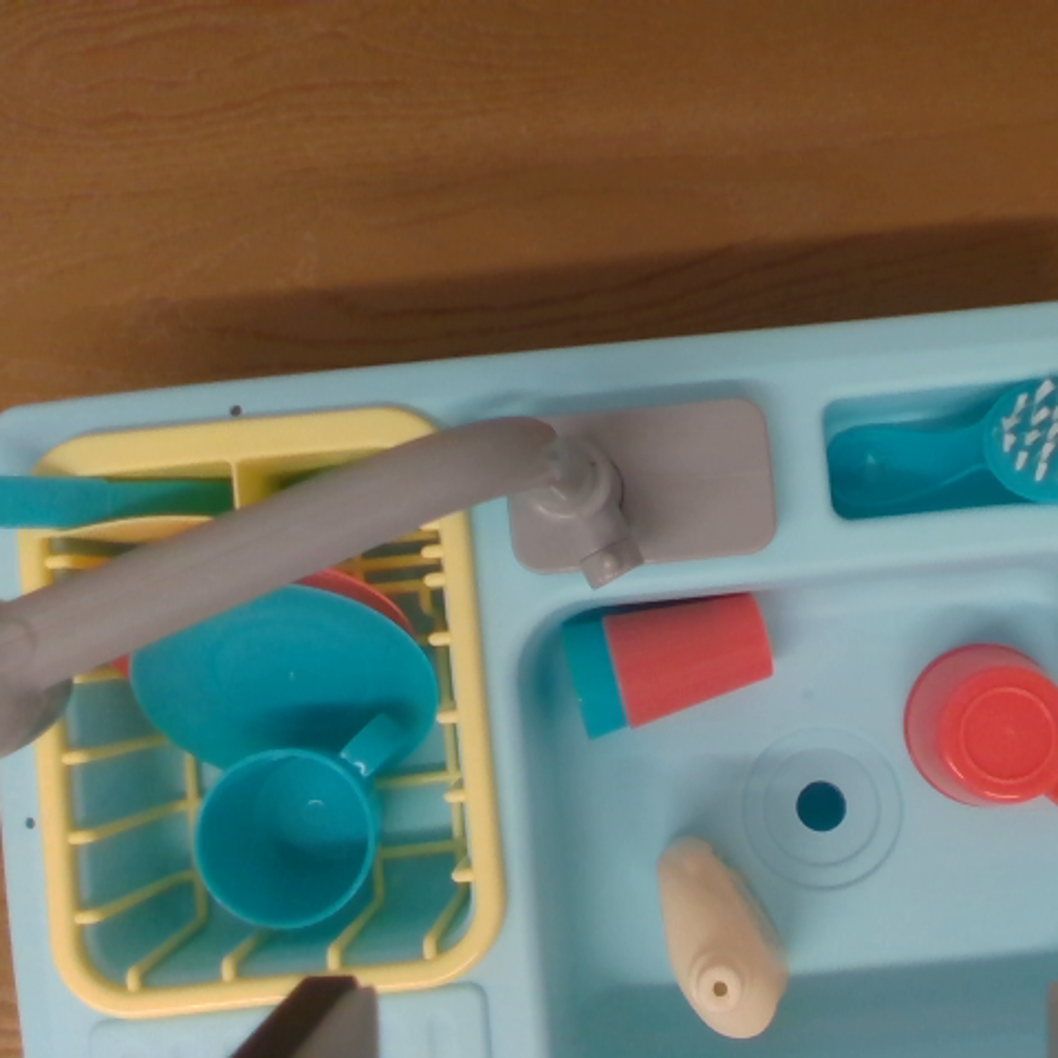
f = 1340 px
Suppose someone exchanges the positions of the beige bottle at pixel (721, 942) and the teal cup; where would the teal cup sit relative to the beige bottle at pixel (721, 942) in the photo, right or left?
right
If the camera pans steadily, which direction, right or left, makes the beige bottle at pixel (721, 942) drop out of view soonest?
left
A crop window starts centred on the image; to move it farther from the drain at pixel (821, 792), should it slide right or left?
left
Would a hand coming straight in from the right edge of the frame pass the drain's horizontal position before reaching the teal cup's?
yes
